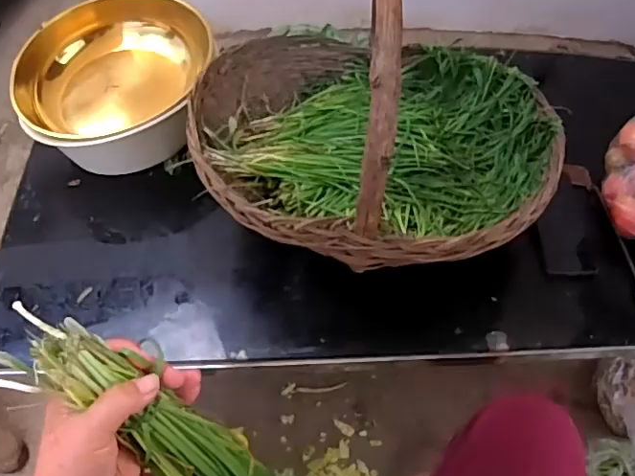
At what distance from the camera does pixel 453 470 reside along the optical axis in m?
0.600

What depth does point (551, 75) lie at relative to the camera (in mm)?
1945

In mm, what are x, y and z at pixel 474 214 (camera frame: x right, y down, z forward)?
(194, -33, 713)

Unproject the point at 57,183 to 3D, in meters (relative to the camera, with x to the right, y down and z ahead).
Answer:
(-0.404, -0.097, 0.866)

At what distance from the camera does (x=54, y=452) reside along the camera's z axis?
0.309 meters

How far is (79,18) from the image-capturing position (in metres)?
0.793

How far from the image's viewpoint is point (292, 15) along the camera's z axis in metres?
1.744

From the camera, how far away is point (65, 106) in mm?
866

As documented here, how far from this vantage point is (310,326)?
2.270ft

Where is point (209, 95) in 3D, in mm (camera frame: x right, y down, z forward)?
(-130, -182, 721)

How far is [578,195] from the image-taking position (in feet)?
2.622

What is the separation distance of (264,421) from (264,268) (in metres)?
0.440

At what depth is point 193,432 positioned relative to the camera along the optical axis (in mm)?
376
